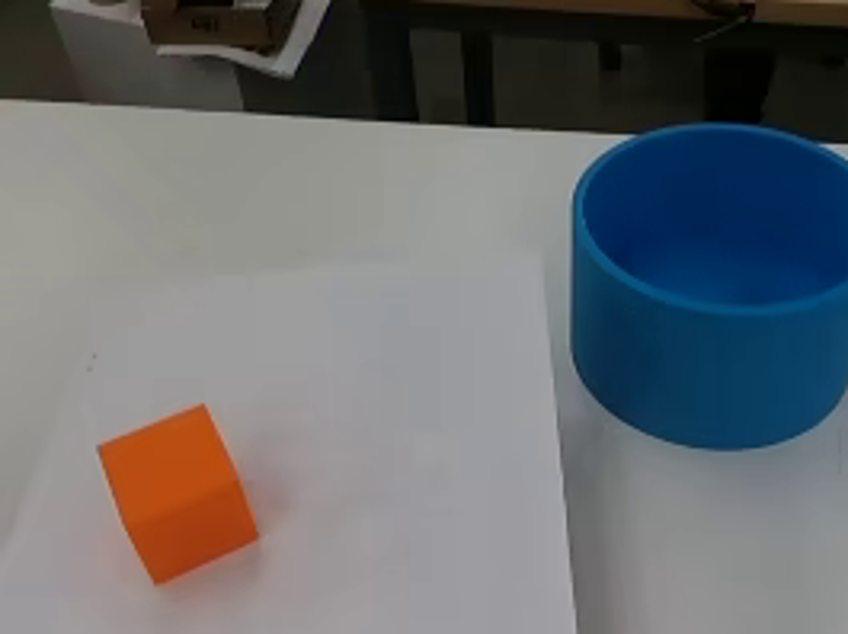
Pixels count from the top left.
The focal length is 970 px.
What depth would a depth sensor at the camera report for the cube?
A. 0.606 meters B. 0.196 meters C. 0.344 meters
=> C. 0.344 meters
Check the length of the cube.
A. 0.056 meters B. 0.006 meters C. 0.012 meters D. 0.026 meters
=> A. 0.056 meters
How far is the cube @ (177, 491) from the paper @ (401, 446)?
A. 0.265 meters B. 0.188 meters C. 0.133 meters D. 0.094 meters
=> D. 0.094 meters
